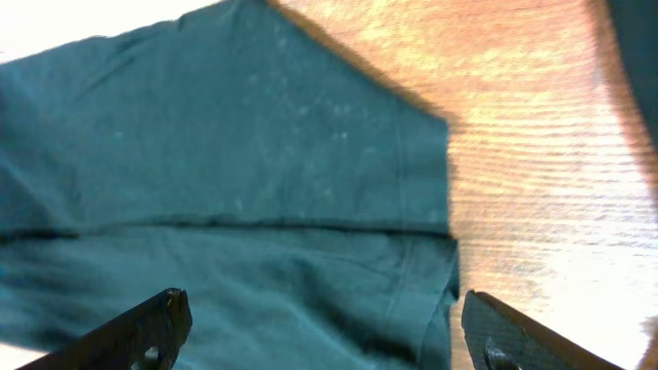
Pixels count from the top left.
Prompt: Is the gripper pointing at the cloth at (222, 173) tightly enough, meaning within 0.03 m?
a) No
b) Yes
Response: a)

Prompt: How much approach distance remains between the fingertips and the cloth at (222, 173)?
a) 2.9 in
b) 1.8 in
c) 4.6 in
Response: c)

